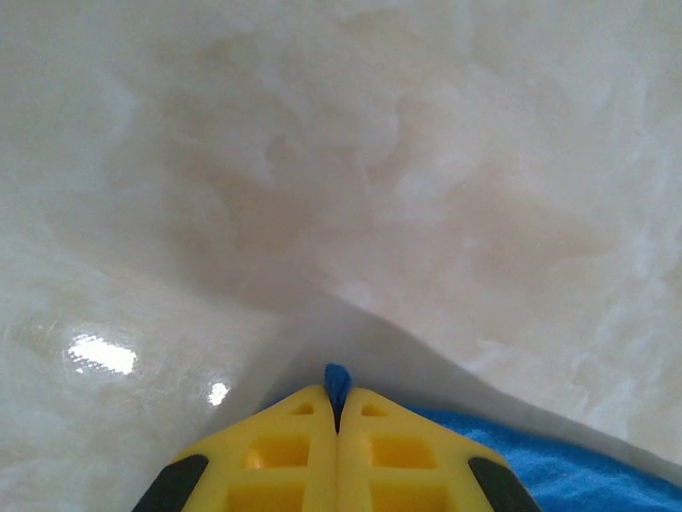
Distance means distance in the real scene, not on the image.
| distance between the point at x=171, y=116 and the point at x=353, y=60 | 4.1 cm |
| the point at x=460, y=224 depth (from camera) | 11.1 cm |
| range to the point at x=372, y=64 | 9.2 cm |
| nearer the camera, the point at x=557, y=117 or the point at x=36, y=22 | the point at x=36, y=22 |
